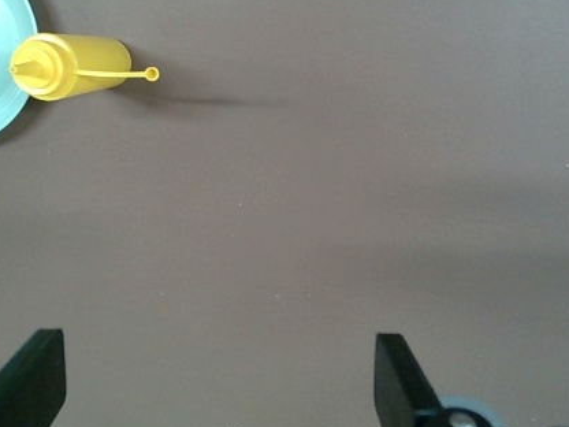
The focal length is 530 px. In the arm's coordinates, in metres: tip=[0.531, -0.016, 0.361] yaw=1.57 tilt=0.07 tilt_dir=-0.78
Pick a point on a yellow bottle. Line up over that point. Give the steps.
Yellow bottle: at (54, 66)
Going straight down, the gripper lands at: (263, 150)
Error right in the picture ~ -0.139 m
Error up in the picture ~ 0.085 m
Picture right, in the arm's axes = (cos(yaw), sin(yaw)) = (cos(1.57), sin(1.57)) = (0.001, 1.000)
Picture up, in the arm's axes = (-sin(yaw), cos(yaw)) = (-1.000, 0.001)
Move = error right * picture right + error up * picture up = -0.139 * (0.001, 1.000) + 0.085 * (-1.000, 0.001) = (-0.085, -0.139) m
Goal = tip + move = (0.531, -0.016) + (-0.085, -0.139) = (0.446, -0.155) m
Distance to move = sqrt((-0.085)**2 + (-0.139)**2) = 0.163 m
Lined up already (within 0.02 m)? 0.163 >= 0.02, so no
